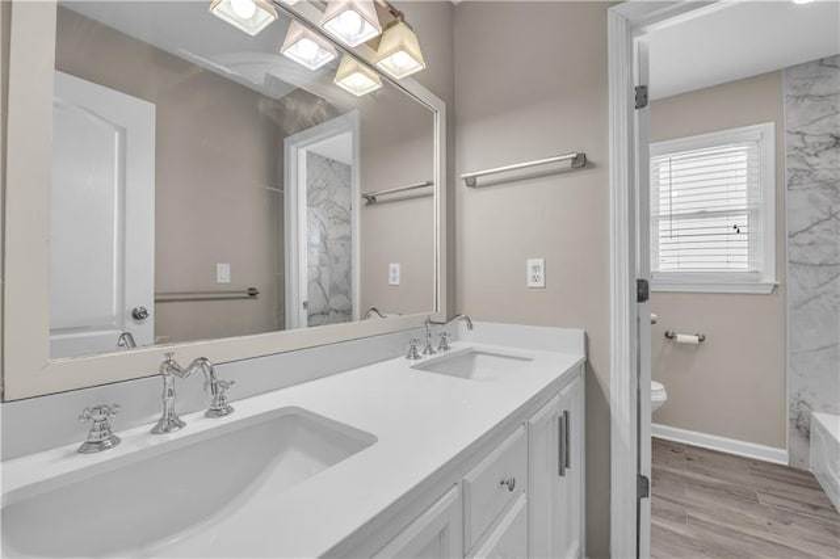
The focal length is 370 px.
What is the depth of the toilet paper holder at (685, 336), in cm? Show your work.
Edges: (664, 336), (705, 339)
True size ≈ 29.1 cm
Size in pixels = √((705 - 664)² + (339 - 336)²) = 41 px
Depth = focal length · true size / size in pixels = 370 · 29.1 / 41 = 262.6 cm
